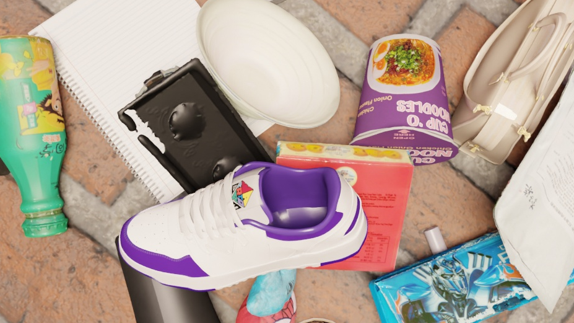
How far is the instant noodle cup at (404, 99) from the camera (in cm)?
63.3
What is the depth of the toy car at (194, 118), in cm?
60.0
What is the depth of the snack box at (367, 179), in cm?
62.3
